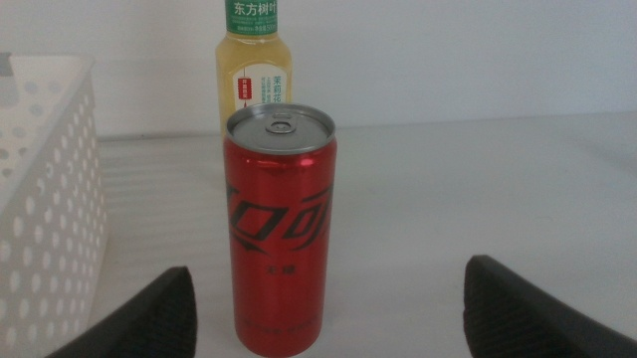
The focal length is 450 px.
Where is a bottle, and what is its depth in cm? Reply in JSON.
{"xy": [253, 53], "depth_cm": 36.3}
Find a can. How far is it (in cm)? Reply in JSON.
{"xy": [280, 142], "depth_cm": 21.6}
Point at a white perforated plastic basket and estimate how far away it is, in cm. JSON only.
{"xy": [54, 228], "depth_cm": 23.5}
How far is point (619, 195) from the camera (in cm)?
46.5
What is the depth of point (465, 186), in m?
0.469
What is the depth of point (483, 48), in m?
0.566
